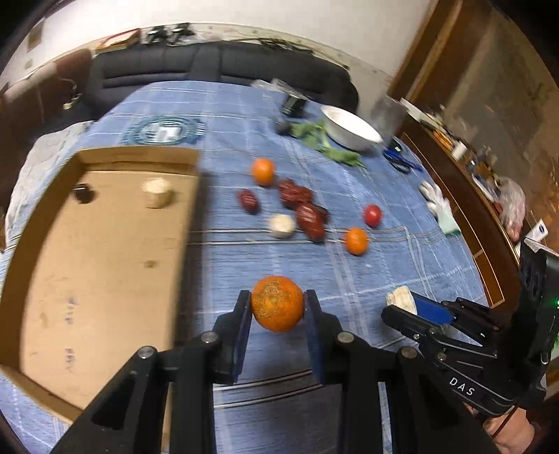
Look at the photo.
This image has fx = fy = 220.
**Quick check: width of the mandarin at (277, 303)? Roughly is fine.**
3 cm

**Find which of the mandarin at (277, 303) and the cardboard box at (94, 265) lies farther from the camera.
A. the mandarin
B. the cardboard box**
B. the cardboard box

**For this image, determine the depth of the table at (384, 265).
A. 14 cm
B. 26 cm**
B. 26 cm

